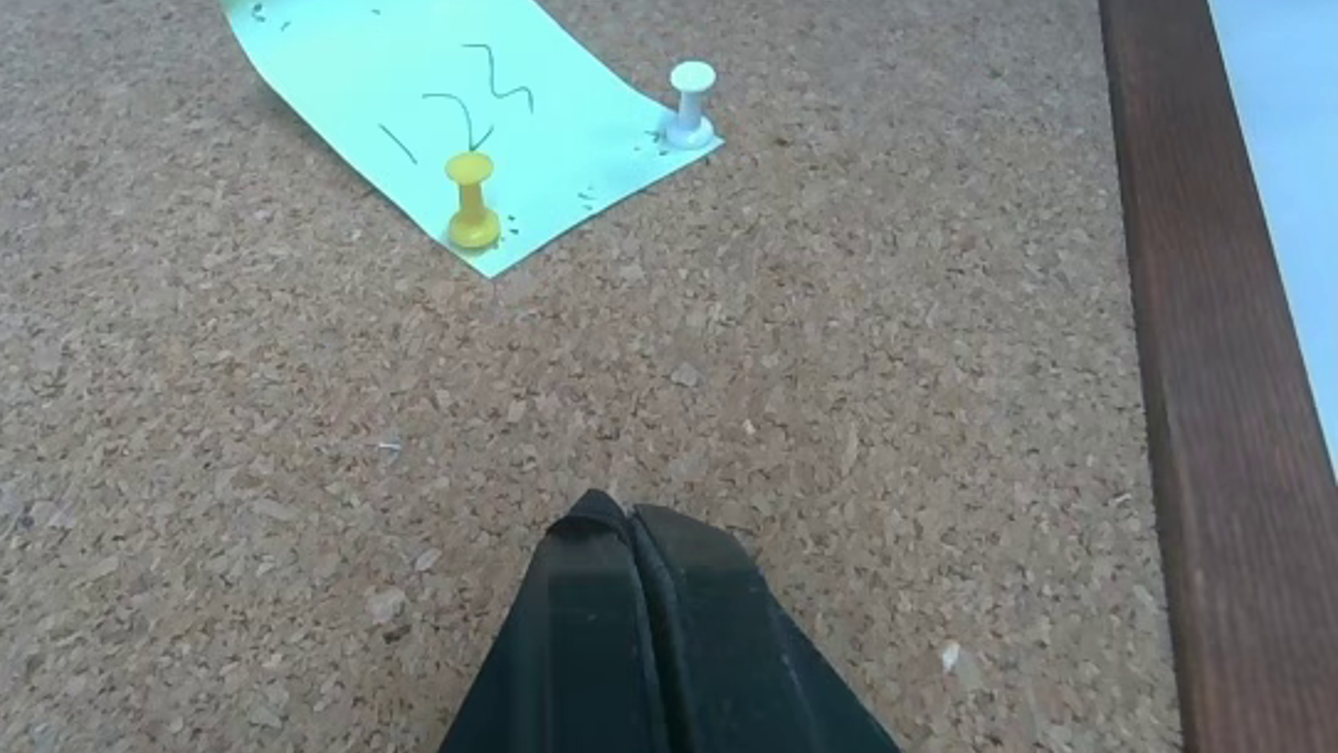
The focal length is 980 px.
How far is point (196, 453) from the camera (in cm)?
11.8
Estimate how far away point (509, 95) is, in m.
0.168
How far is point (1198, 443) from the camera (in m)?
0.111
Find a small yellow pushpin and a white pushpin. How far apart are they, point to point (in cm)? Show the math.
Small yellow pushpin: at (475, 225), depth ≈ 14.0 cm
White pushpin: at (687, 127), depth ≈ 15.6 cm
Difference in the image plane ≈ 3.8 cm
Depth difference = 15.6 - 14.0 = 1.6 cm
Distance = √(difference in the image plane² + depth difference²) = √(3.8² + 1.6²) = 4.1 cm
